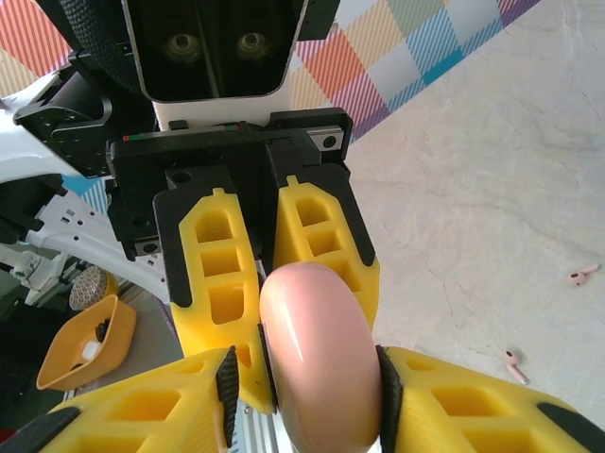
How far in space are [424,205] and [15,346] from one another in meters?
3.29

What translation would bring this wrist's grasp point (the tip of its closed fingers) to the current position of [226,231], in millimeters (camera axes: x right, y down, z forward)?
(-24, -34, 25)

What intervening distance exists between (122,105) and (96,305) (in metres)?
0.76

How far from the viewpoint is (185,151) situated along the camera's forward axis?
126 millimetres

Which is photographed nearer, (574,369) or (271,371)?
(271,371)

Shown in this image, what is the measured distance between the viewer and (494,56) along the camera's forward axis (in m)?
0.62

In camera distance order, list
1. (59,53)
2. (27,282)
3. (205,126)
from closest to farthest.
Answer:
1. (205,126)
2. (59,53)
3. (27,282)

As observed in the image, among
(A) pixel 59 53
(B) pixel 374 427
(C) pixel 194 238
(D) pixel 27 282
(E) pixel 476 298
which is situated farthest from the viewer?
(D) pixel 27 282

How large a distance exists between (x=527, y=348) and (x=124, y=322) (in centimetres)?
71.4

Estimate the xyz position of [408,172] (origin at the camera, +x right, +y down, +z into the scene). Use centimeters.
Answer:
(17.6, -8.8, 59.0)

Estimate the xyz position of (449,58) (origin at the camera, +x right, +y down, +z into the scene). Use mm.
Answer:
(300, -335, 731)

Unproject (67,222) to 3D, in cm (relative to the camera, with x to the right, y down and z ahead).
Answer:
(-26.1, -0.6, 41.7)

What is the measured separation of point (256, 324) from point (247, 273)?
0.050 feet

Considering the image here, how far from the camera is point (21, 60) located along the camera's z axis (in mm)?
567

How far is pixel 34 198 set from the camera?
0.40 meters

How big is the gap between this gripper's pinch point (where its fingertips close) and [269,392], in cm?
1.4

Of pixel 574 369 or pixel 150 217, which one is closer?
pixel 150 217

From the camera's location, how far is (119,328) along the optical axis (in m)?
0.74

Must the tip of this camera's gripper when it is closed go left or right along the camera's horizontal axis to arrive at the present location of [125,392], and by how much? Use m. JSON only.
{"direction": "left", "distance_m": 0.033}

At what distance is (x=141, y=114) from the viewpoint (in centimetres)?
22.4

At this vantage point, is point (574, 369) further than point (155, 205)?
Yes

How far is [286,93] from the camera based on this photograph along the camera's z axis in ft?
0.47

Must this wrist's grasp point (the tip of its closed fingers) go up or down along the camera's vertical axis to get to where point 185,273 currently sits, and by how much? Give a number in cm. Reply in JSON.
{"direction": "up", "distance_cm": 2.2}

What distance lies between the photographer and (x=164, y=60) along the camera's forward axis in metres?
0.10

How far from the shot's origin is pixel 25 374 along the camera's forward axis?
273.3cm

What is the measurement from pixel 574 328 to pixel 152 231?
0.39 meters

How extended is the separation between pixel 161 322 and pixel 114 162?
2.291 feet
